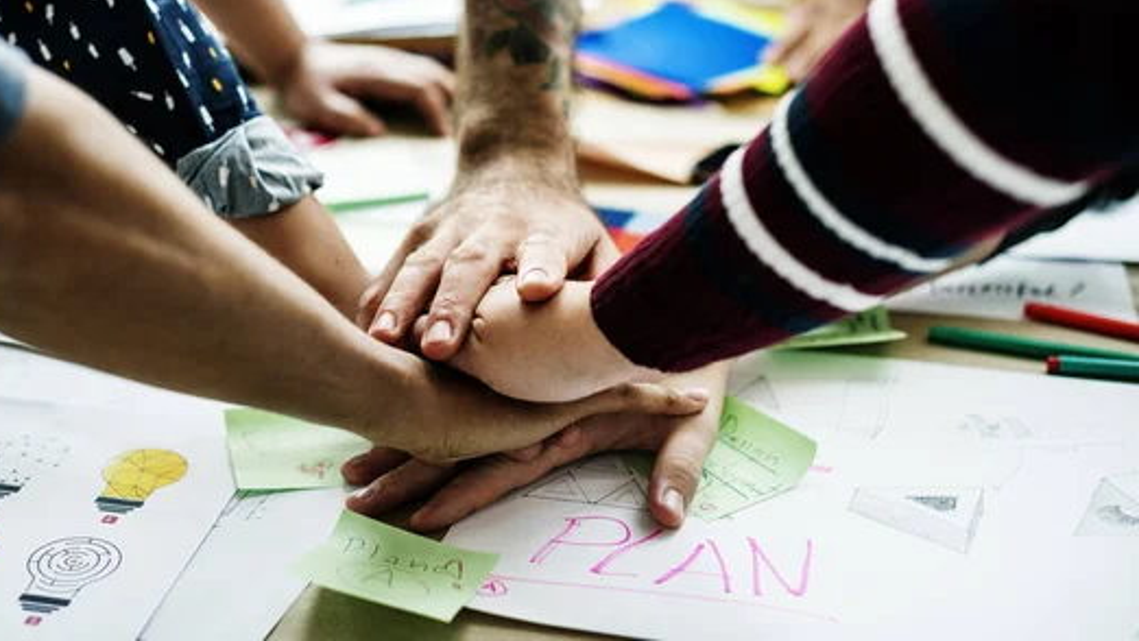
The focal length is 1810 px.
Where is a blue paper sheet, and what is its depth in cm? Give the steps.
Position in the image: (677, 46)
Opposite edges: (579, 40), (760, 51)
Apparent span = √((760 - 579)² + (51 - 40)²) = 181 px
True span ≈ 12.9 cm
Depth = focal length · true span / apparent span = 1810 · 12.9 / 181 = 129.0 cm
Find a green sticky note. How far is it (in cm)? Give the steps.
Position in the image: (396, 567)
Opposite edges: (306, 554), (483, 583)
Apparent span = √((483 - 306)² + (583 - 554)²) = 179 px
True span ≈ 7.7 cm
Depth = focal length · true span / apparent span = 1810 · 7.7 / 179 = 77.9 cm
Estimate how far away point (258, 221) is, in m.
0.908
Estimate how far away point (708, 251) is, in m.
0.752
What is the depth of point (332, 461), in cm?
84.8
